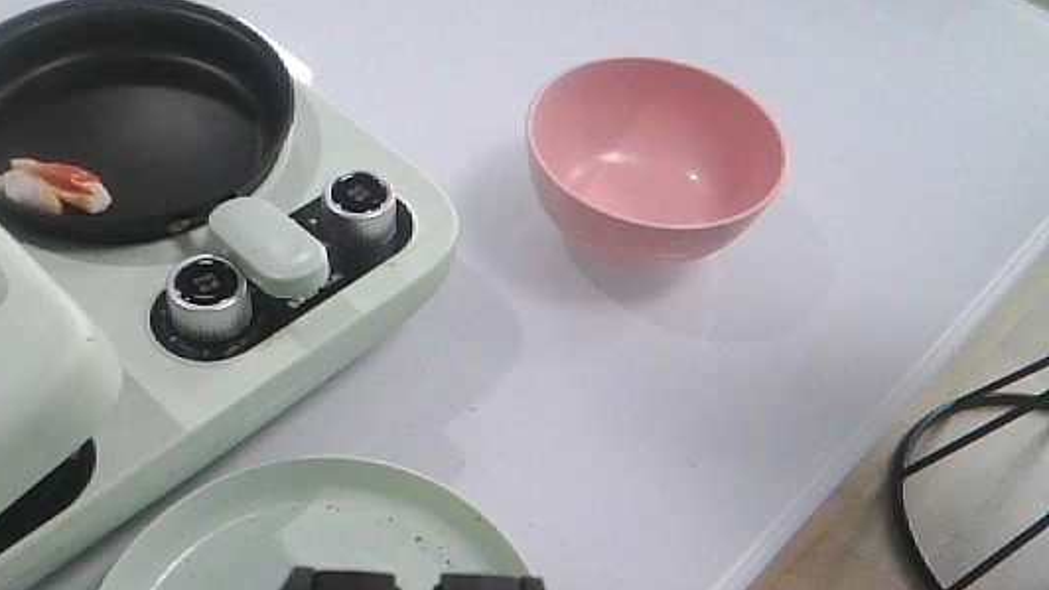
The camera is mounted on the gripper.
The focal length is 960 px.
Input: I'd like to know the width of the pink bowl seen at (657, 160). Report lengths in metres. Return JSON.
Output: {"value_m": 0.130}
